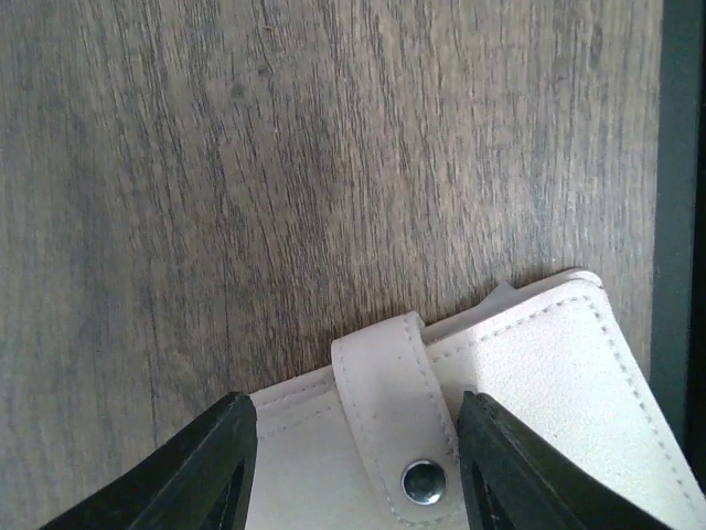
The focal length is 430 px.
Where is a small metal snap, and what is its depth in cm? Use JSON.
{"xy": [423, 477], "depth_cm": 9.9}
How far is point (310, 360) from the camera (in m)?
0.115
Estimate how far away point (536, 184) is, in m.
0.102
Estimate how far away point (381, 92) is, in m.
0.103
